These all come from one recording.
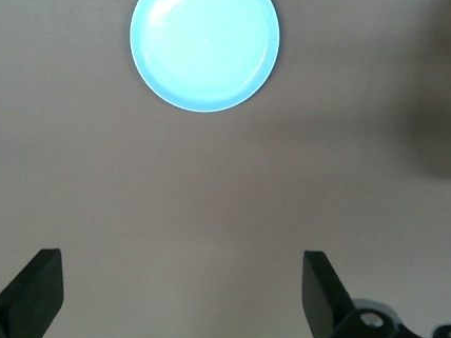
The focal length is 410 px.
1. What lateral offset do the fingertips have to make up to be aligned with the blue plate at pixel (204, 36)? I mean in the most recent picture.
Right 0.6 cm
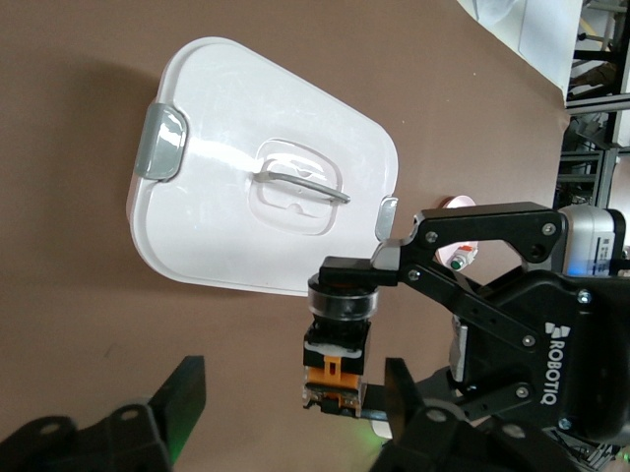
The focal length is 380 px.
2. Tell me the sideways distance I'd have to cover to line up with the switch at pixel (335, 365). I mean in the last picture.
Right 2.0 cm
